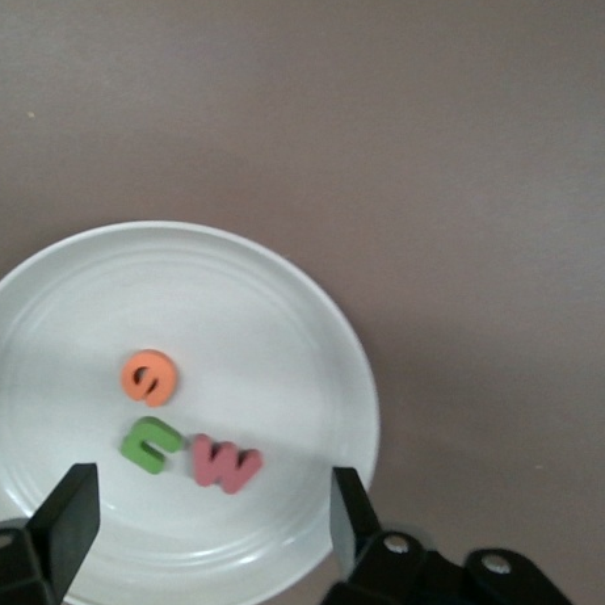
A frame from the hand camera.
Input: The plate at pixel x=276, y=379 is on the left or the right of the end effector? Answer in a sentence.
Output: In the photo, the plate at pixel x=276, y=379 is found to the right of the gripper.
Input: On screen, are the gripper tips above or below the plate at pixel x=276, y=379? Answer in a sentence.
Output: In the photo, the gripper tips are below the plate at pixel x=276, y=379.
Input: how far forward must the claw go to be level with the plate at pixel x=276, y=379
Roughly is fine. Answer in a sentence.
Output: Measured along the approach axis, the fingertips are short of the plate at pixel x=276, y=379 by 9 cm.
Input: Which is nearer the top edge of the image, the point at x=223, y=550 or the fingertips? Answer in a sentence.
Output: The fingertips are closer to the top edge than the point at x=223, y=550.
